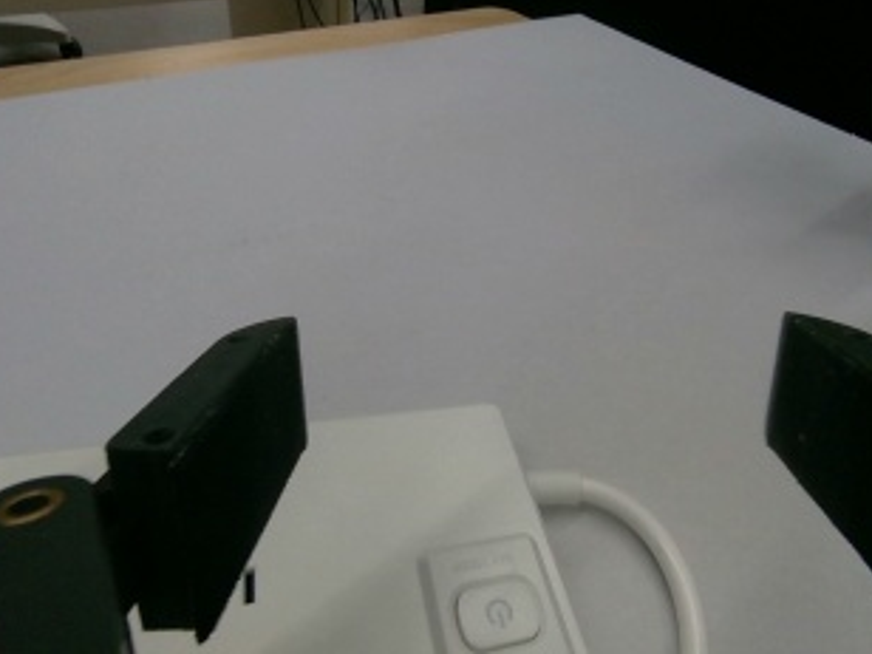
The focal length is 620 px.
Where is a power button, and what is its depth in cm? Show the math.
Location: (491, 612)
Edges: (457, 624), (539, 604)
Size in the image = √((539 - 457)² + (624 - 604)²) = 84 px
Actual size ≈ 1.9 cm
Depth = focal length × actual size / size in the image = 620 × 1.9 / 84 = 14.0 cm
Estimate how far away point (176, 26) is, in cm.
185.9
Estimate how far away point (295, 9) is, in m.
1.423
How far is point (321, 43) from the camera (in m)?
0.476
